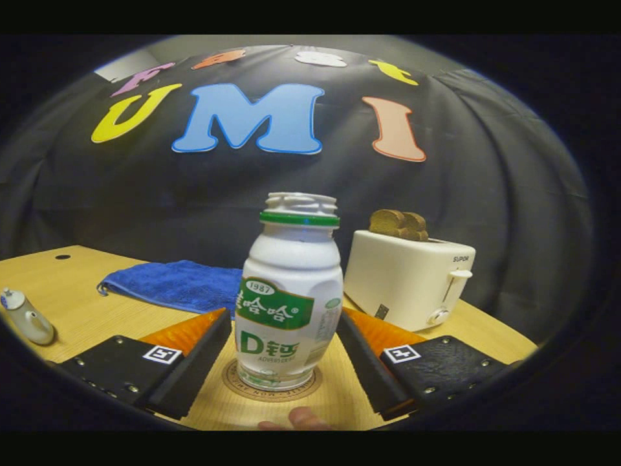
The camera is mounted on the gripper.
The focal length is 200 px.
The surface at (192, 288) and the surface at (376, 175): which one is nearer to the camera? the surface at (192, 288)
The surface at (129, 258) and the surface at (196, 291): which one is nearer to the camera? the surface at (196, 291)
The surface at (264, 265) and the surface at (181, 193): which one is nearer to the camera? the surface at (264, 265)
